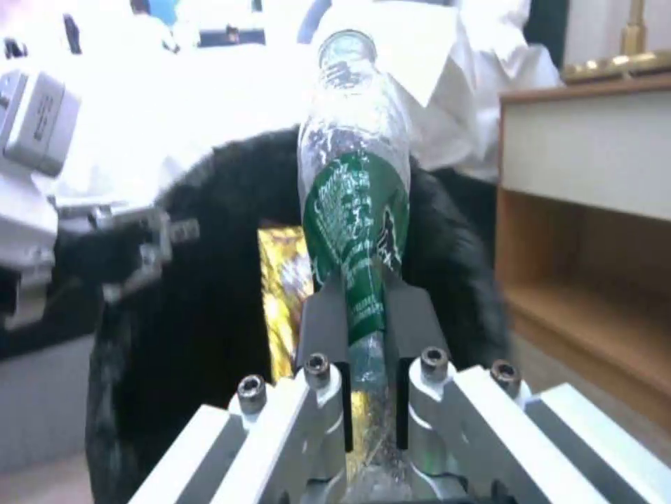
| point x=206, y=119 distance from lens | 60.6 centimetres |
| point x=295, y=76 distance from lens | 66.3 centimetres |
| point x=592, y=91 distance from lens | 59.4 centimetres |
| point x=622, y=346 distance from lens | 66.5 centimetres |
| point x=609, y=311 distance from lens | 75.7 centimetres |
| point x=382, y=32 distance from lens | 72.0 centimetres |
